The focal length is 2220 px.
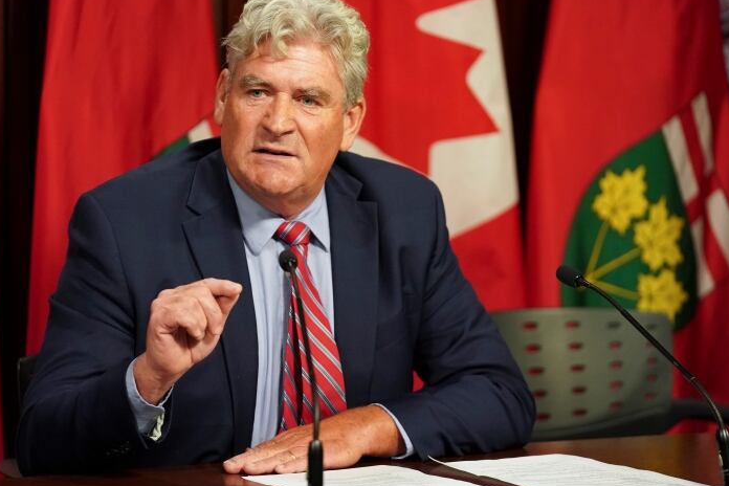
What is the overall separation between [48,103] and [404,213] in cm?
96

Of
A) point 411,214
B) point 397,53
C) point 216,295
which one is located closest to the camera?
point 216,295

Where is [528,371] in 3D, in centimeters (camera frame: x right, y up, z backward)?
(43, -33, -576)

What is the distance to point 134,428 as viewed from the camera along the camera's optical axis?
3677 mm

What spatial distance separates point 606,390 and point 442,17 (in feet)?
3.90

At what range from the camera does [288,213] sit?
4.76m

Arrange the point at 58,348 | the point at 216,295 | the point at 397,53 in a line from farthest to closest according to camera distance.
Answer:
the point at 397,53
the point at 58,348
the point at 216,295

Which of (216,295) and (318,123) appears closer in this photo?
(216,295)

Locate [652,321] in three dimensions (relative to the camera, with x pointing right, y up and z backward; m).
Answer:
(0.77, -0.21, -5.91)

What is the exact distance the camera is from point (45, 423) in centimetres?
389

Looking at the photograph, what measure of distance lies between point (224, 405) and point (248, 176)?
0.51 meters

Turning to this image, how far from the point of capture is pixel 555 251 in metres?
6.58

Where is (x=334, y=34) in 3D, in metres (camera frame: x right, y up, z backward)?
(-0.06, 0.44, -4.64)

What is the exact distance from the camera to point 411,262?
4.90 m

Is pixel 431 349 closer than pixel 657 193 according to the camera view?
Yes

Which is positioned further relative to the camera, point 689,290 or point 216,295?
point 689,290

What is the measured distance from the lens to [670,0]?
266 inches

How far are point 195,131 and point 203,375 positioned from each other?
64.1 inches

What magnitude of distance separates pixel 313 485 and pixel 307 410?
167 centimetres

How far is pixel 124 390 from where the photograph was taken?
3.66 meters

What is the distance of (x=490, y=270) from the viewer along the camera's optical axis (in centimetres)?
641

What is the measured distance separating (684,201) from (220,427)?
9.45 feet

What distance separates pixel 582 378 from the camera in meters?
5.77
